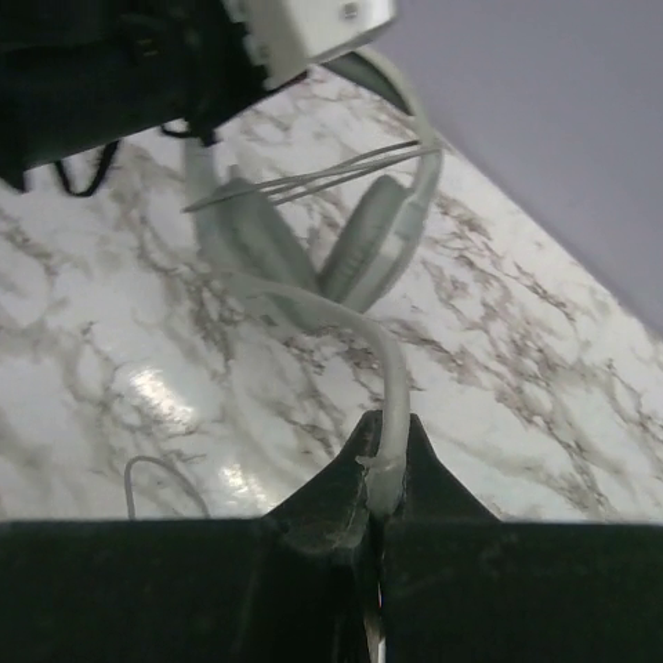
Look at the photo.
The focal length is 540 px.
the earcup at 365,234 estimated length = 3.8 inches
